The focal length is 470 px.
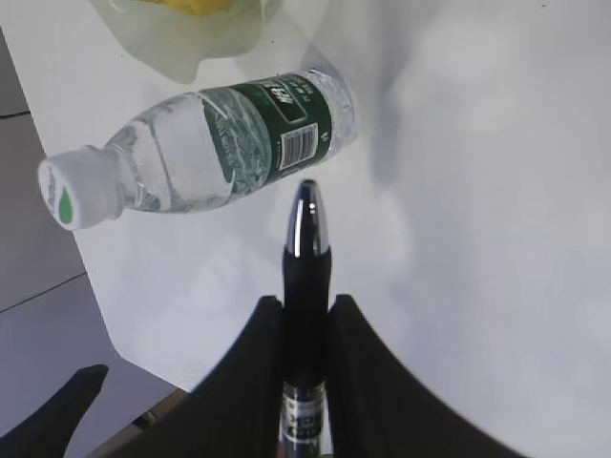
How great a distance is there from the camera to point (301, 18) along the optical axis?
0.300 m

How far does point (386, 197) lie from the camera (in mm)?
306

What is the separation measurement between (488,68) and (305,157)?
0.344ft

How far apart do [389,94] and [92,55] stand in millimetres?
348

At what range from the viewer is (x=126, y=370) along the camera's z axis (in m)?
1.317

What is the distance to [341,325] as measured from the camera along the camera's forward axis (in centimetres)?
9.8

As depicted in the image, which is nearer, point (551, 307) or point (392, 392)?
point (392, 392)

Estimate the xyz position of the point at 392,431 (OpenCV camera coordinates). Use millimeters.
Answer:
(12, 30, 64)

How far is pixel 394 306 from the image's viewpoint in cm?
33.4

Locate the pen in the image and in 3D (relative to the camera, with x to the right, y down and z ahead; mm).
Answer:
(307, 259), at (0, 11, 104)

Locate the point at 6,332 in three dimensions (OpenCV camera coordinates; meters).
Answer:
(-0.693, 0.280, 1.086)

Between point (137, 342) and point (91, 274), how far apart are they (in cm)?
12.6

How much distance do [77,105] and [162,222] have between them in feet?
0.570

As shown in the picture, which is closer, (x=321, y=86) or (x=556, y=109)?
(x=556, y=109)

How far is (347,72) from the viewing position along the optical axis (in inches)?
11.47

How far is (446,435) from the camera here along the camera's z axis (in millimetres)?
63

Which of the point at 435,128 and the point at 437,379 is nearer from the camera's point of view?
the point at 435,128

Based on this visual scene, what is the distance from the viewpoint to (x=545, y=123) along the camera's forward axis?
229mm
